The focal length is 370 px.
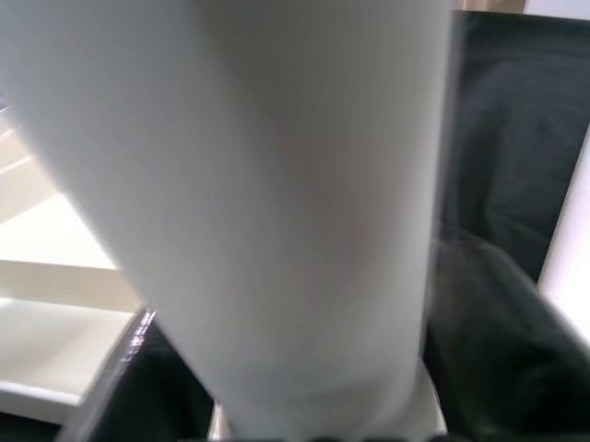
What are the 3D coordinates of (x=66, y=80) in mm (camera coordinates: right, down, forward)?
(-28, -17, 46)

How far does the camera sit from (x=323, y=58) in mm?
42

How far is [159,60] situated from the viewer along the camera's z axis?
4.3cm

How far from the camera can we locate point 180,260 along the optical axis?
5.8 centimetres

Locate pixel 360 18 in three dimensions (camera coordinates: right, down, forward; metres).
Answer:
(0.007, -0.021, 0.040)

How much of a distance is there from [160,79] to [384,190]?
0.032 meters

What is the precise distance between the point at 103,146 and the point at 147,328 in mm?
32

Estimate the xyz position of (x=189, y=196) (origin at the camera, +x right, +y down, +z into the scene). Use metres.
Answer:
(-0.015, -0.003, 0.052)

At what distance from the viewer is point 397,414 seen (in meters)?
0.064

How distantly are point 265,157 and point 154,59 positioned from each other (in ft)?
0.057

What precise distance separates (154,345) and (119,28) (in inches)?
1.90

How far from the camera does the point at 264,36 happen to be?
0.133ft

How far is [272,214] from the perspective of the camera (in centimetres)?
5.2

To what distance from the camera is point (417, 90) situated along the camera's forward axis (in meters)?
0.047

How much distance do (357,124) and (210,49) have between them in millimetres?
19

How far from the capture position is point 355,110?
0.149ft

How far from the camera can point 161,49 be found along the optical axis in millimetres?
43

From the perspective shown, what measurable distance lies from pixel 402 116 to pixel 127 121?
3.5 cm
